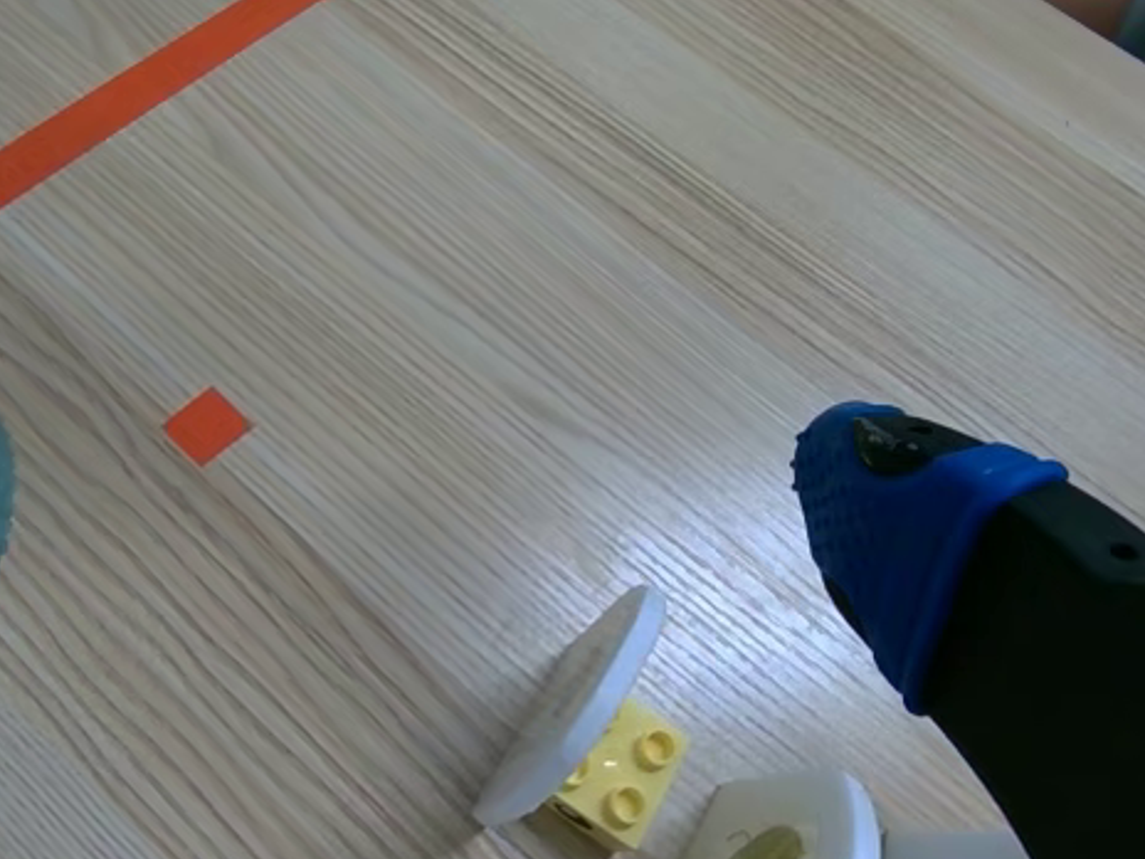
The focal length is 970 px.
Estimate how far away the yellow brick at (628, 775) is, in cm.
24.2
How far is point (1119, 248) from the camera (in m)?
0.37
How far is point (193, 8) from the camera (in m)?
0.36
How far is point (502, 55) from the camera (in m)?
0.37
